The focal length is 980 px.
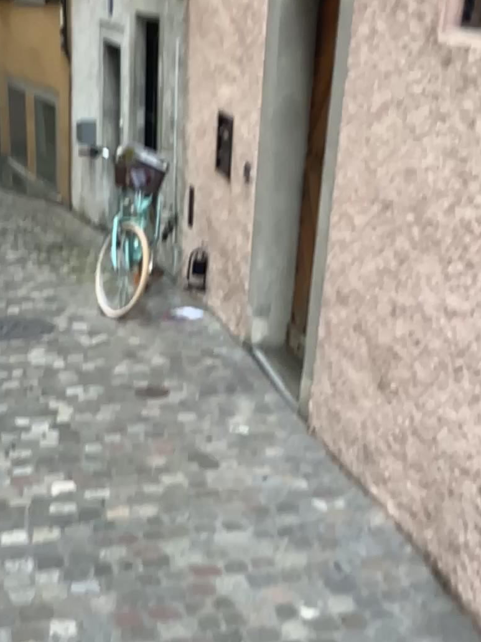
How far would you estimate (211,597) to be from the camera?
9.87 ft

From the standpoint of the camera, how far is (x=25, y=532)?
3.43 m

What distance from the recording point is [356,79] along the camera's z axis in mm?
3870

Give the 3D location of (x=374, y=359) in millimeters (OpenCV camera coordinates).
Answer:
(491, 143, 3616)

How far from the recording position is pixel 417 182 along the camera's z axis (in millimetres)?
3289

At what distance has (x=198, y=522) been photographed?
355cm

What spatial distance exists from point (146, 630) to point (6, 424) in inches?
75.7

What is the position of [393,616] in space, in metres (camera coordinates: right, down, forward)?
(0.46, 0.89, 2.94)

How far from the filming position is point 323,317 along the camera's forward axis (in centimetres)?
429

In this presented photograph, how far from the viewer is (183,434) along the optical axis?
14.7ft

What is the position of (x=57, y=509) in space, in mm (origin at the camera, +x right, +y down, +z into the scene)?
(-690, 710, 3643)

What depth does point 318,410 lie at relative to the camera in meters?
4.34

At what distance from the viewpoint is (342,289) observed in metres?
4.04
